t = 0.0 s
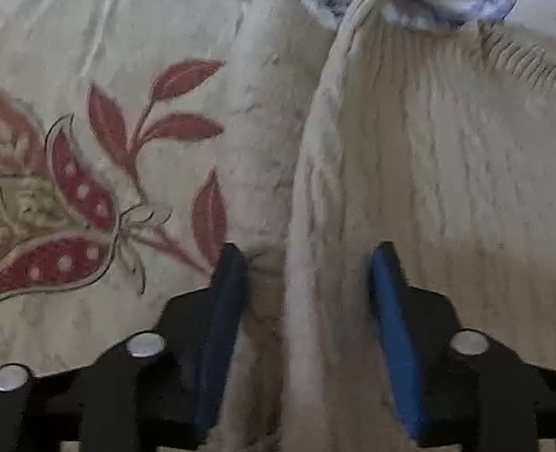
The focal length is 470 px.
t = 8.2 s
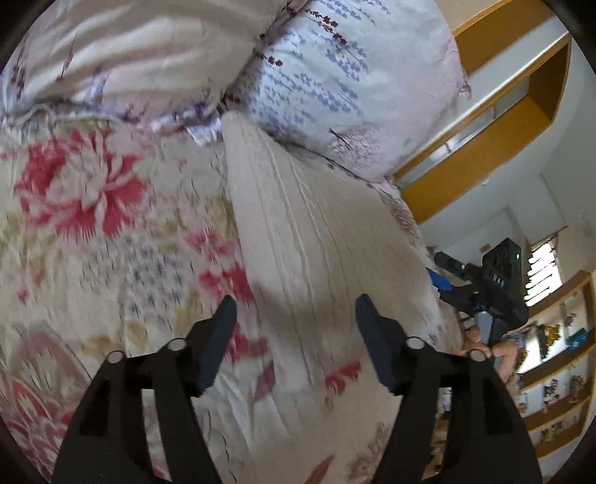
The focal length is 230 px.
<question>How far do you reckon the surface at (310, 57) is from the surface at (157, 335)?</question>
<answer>It's about 12 inches.</answer>
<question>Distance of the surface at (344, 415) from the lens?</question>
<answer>The camera is 6 inches from the surface at (344, 415).</answer>
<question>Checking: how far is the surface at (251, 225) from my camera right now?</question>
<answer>Looks like 7 inches.</answer>
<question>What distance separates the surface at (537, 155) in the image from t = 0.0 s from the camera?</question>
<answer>Maybe 9 inches.</answer>
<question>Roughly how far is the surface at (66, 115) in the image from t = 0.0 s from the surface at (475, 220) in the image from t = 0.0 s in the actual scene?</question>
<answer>Approximately 6 inches.</answer>
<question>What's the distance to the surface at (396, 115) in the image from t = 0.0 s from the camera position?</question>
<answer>Looks like 7 inches.</answer>
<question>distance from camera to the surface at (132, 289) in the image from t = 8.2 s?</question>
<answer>Roughly 4 inches from the viewpoint.</answer>
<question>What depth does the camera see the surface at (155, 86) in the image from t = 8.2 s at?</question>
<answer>The depth is 5 inches.</answer>
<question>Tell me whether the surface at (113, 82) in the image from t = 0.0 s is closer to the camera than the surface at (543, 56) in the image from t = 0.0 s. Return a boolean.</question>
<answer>True</answer>
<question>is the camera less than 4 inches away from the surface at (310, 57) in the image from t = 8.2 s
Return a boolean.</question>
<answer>False</answer>
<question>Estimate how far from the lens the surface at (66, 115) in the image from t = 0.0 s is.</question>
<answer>The depth is 6 inches.</answer>
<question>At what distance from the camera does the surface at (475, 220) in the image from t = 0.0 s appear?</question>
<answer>It's about 7 inches away.</answer>
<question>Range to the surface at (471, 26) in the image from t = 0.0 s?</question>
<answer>About 9 inches.</answer>
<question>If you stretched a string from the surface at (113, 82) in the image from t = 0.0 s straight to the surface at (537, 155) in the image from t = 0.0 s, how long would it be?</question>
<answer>roughly 8 inches</answer>
